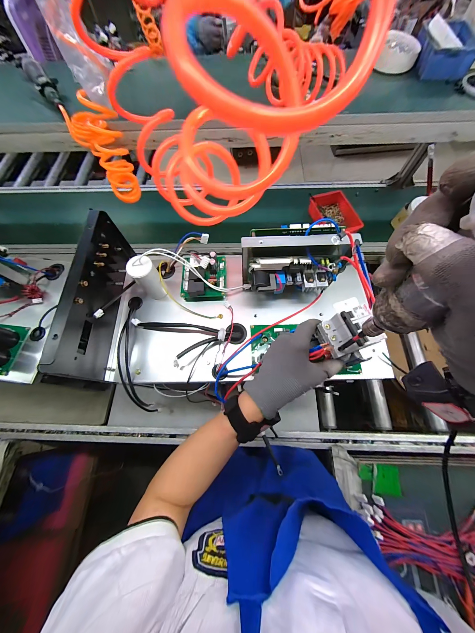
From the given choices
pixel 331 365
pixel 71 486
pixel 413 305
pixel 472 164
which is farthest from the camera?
pixel 71 486

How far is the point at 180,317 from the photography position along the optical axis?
50.4 cm

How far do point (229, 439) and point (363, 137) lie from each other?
0.703 m

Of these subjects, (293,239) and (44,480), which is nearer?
(293,239)

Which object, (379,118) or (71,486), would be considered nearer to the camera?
(379,118)

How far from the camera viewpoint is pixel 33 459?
26.44 inches

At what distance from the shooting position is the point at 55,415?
637mm

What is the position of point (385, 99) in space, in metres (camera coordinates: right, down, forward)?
(0.379, -0.554, 0.555)

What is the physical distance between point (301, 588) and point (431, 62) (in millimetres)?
925

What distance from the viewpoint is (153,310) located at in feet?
1.565

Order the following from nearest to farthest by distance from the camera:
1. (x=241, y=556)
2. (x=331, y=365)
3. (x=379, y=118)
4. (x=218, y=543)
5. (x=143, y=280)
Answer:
(x=241, y=556), (x=218, y=543), (x=331, y=365), (x=143, y=280), (x=379, y=118)

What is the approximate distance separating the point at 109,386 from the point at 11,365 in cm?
25.9

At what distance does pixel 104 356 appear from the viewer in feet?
1.287

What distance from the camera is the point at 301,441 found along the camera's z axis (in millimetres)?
586

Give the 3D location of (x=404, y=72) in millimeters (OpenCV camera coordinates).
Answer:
(401, -585, 521)

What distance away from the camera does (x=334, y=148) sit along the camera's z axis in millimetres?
977

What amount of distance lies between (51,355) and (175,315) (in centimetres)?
25.5

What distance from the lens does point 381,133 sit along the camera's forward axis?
0.509 m

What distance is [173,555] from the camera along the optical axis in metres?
0.219

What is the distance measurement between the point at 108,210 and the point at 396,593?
5.533ft

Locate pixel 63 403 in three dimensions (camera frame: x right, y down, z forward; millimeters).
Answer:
(-509, 255, 636)

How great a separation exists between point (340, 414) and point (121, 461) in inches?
40.57

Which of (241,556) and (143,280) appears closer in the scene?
(241,556)
